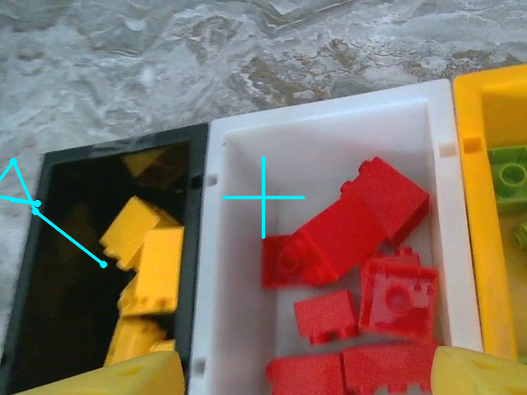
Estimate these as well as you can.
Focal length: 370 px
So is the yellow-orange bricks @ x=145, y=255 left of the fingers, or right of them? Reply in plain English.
It's left for the yellow-orange bricks @ x=145, y=255.
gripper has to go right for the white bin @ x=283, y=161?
no
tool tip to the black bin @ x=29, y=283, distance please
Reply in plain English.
19.6 cm, roughly.
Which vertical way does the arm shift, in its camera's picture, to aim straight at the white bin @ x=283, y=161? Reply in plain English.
Up in the wrist-cam view.
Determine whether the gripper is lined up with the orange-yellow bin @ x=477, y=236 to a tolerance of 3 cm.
no
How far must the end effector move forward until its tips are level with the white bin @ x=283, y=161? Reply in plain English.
That'd be 14.4 cm.
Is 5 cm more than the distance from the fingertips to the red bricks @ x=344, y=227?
no
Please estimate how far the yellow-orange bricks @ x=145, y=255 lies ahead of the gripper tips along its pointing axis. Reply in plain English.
I'd say 10.7 cm.
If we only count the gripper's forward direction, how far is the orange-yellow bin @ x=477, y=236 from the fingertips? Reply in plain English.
Roughly 5.7 cm.
